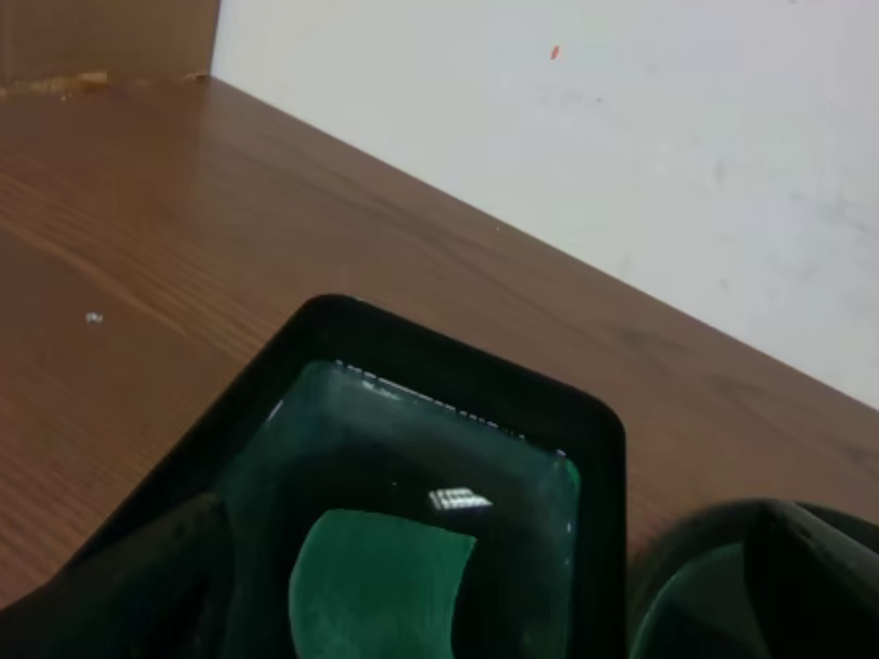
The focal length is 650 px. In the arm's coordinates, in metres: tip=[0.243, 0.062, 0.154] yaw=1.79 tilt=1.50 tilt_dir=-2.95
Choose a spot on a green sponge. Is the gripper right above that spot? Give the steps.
Green sponge: at (375, 582)
Going straight down, the gripper lands: below the picture
Error right in the picture ≈ 0.008 m
Error up in the picture ≈ 0.091 m
Picture right, in the arm's axes = (cos(yaw), sin(yaw)) = (cos(1.79), sin(1.79)) = (-0.217, 0.976)
Picture up, in the arm's axes = (-sin(yaw), cos(yaw)) = (-0.976, -0.217)
Move = error right · picture right + error up · picture up = 0.008 · (-0.217, 0.976) + 0.091 · (-0.976, -0.217) = (-0.091, -0.012) m
Target = tip + move = (0.243, 0.062) + (-0.091, -0.012) = (0.152, 0.050) m
Distance to move = √((-0.091)² + (-0.012)²) = 0.092 m
Lined up (within 0.02 m)? 0.092 ≥ 0.02, so no
